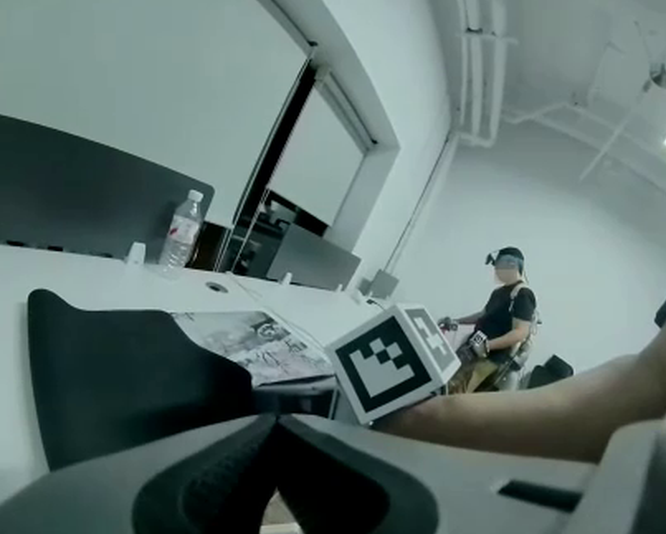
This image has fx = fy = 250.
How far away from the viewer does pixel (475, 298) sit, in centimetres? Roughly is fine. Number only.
266

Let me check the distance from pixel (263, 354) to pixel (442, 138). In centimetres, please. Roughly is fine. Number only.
289

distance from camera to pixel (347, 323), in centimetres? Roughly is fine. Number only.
98

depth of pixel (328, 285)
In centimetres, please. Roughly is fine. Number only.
142

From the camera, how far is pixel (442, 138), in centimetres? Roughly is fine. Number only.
253

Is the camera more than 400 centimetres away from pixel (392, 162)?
No.

